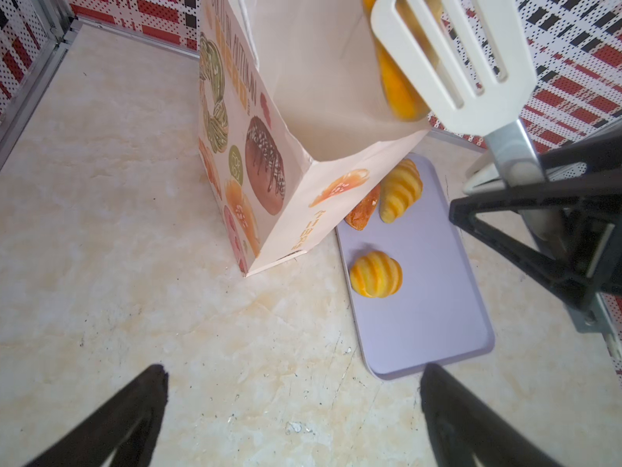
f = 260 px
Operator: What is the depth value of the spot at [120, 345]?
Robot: 29.8 cm
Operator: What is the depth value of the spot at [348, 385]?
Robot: 38.0 cm
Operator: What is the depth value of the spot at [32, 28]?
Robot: 40.0 cm
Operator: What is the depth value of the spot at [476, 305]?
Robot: 50.8 cm
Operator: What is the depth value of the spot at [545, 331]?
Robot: 55.4 cm
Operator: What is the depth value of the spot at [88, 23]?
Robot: 43.9 cm
